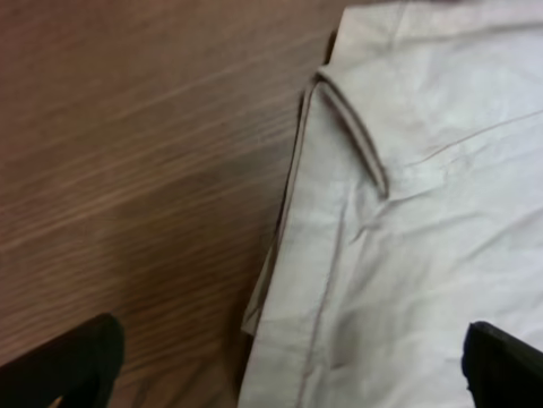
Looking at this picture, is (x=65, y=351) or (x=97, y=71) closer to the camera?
(x=65, y=351)

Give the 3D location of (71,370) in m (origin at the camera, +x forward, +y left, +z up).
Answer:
(0.077, 0.041, -0.034)

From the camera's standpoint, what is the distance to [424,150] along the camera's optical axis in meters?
0.190

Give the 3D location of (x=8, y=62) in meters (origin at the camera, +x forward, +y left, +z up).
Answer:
(0.200, 0.137, 0.074)

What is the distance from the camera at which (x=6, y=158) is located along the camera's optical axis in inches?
7.86

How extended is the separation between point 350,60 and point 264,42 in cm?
4.7

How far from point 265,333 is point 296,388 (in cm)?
3.3

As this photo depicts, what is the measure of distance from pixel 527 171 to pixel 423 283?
83 mm

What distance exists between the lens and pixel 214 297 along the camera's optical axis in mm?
194

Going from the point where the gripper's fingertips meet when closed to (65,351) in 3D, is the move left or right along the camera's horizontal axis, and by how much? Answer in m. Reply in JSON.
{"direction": "left", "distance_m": 0.046}

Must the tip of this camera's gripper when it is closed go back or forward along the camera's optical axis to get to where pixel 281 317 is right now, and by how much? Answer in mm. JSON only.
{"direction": "forward", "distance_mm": 98}

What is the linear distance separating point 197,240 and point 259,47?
0.107 meters

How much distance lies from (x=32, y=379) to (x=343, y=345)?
154 millimetres

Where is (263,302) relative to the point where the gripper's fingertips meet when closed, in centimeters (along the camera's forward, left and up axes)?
(9.8, 1.0, -1.7)

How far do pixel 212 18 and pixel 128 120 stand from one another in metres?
0.070

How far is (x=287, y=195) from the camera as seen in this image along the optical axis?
0.635ft

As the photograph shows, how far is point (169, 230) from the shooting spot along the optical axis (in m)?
0.196

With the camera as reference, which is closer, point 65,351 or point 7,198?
point 65,351

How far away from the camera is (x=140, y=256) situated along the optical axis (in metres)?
0.196

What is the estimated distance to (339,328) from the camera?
0.191 metres

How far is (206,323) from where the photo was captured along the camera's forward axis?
19.4 cm

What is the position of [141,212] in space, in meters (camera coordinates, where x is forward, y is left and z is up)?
(0.196, 0.067, -0.004)

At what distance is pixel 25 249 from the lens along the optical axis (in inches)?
7.82

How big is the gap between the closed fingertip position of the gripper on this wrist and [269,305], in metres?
0.100
